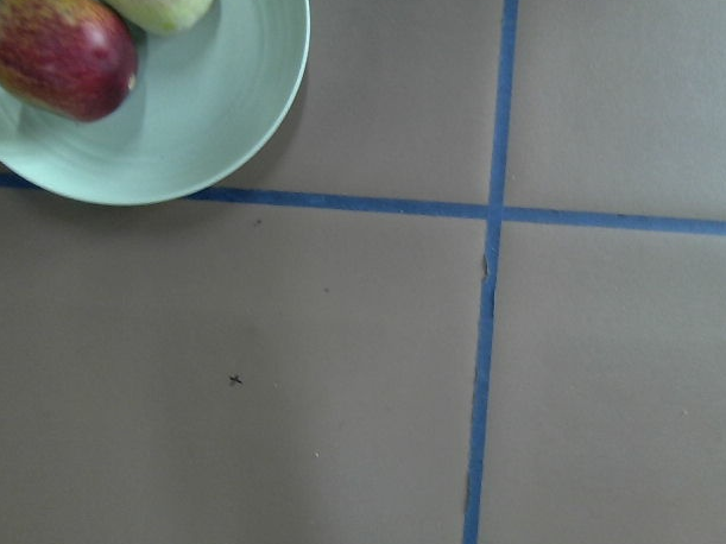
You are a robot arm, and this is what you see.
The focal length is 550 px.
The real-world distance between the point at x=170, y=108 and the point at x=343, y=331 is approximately 19 cm.
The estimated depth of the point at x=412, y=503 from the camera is 38 cm.
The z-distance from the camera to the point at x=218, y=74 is 36 cm.
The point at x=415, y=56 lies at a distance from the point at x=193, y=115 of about 15 cm.
